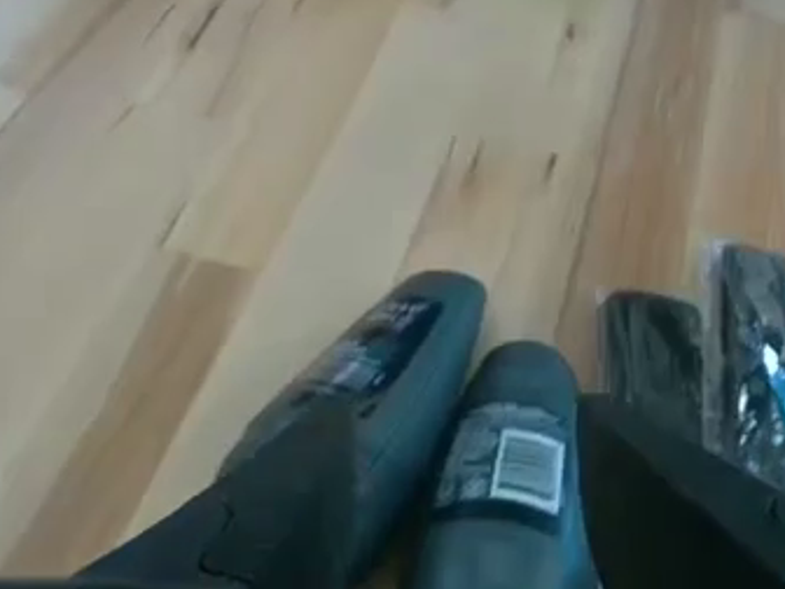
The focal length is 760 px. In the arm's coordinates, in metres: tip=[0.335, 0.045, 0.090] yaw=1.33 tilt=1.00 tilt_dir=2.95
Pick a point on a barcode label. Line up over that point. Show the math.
Barcode label: at (531, 454)
Where the gripper would land: (480, 556)
Gap right in the picture ≈ 0.013 m
Gap up in the picture ≈ 0.026 m
Picture right, in the arm's axes = (cos(yaw), sin(yaw)) = (cos(1.33), sin(1.33)) = (0.238, 0.971)
Picture up, in the arm's axes = (-sin(yaw), cos(yaw)) = (-0.971, 0.238)
Move = gap right × picture right + gap up × picture up = 0.013 × (0.238, 0.971) + 0.026 × (-0.971, 0.238) = (-0.022, 0.019) m
Goal = tip + move = (0.335, 0.045) + (-0.022, 0.019) = (0.313, 0.064) m
Length of the move = √((-0.022)² + 0.019²) = 0.029 m
Lined up already (within 0.02 m)? 0.029 ≥ 0.02, so no
